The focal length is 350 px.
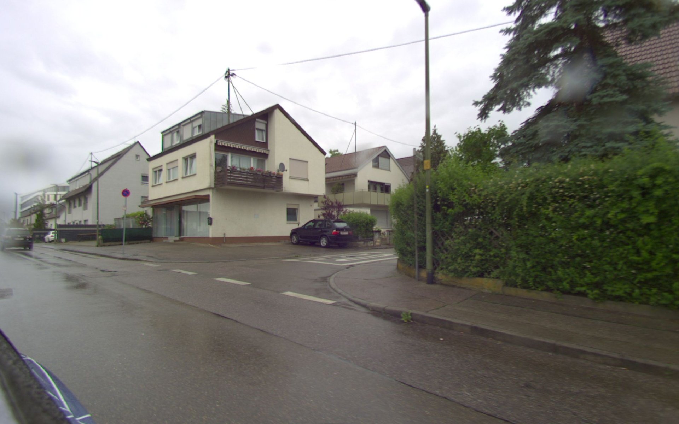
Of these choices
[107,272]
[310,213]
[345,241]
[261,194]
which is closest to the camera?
[107,272]

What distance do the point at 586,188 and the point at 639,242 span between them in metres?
1.03

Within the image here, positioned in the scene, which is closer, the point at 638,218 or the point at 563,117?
the point at 638,218

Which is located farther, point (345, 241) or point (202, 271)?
point (345, 241)

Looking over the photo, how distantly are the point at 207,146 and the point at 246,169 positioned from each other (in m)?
3.05

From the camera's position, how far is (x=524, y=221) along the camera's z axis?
21.0ft

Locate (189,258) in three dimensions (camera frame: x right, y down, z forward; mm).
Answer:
(-6480, 2077, 15731)

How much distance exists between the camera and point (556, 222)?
6005mm

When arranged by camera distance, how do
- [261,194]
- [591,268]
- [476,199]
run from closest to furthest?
[591,268] → [476,199] → [261,194]

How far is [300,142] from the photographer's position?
1028 inches

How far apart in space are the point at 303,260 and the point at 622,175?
12689 mm

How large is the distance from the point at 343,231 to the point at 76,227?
43.9 metres

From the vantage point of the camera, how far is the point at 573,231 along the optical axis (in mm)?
5721

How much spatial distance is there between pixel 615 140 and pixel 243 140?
20741 millimetres

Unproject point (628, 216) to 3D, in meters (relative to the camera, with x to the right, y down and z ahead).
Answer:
(4.33, 0.07, 5.19)

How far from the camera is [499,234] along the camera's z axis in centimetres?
680

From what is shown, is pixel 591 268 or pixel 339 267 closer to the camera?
pixel 591 268

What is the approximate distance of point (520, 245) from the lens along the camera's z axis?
6.28 meters

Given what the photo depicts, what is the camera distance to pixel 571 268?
5.83 meters

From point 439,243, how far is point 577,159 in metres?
3.10

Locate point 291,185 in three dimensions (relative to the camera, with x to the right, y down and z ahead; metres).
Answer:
(-3.06, -1.78, 25.27)

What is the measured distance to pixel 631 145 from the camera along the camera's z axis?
20.2 ft

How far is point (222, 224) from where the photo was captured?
22336mm
